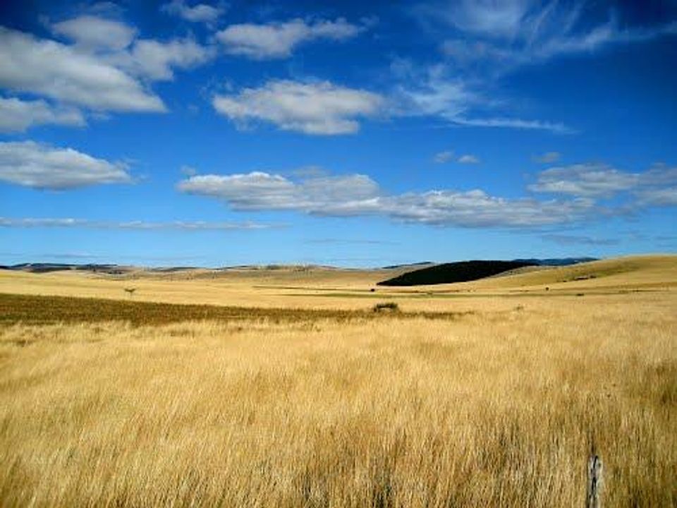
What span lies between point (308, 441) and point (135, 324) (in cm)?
2764

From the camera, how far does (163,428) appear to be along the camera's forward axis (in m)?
7.19

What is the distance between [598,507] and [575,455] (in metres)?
1.91

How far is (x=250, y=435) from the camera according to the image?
6867 millimetres

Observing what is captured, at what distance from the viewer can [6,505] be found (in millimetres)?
4535

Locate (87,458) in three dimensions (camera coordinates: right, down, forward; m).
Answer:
(-2.28, 1.85, 5.77)

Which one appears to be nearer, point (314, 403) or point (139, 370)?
point (314, 403)

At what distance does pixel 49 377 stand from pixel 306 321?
25.9m

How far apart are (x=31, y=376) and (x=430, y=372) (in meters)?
7.21

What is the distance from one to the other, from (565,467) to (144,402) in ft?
18.3

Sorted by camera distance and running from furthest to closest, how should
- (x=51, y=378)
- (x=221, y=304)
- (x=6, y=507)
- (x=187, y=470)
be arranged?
(x=221, y=304), (x=51, y=378), (x=187, y=470), (x=6, y=507)

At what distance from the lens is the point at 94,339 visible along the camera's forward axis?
21812mm

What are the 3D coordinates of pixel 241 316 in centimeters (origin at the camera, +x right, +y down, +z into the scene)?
(-645, 415, 4228)

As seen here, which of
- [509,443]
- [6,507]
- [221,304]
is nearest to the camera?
[6,507]

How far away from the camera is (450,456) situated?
20.0 feet

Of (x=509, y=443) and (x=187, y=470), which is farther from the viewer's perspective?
(x=509, y=443)

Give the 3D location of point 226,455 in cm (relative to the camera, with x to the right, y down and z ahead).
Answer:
(-106, 190, 601)

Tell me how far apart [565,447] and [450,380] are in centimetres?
418

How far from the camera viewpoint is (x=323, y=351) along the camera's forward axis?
16.0 meters

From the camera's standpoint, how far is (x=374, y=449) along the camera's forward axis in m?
6.41

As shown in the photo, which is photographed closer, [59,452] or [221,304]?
[59,452]

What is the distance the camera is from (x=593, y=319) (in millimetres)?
30906

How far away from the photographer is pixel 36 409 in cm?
812
